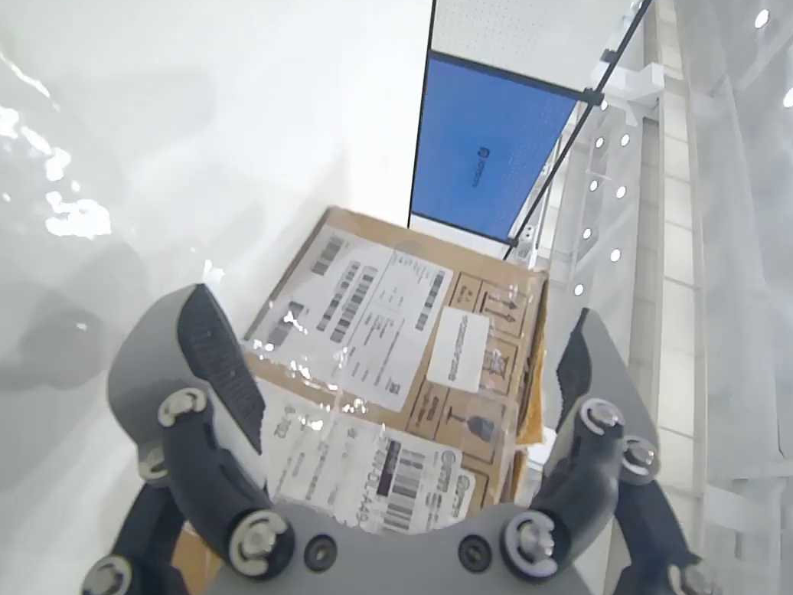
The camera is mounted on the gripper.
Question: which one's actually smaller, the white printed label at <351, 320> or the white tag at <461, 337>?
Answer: The white tag.

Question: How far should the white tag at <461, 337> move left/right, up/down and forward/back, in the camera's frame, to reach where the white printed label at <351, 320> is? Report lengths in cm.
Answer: Left by 6.6 centimetres / up by 1.0 centimetres / forward by 0.0 centimetres.

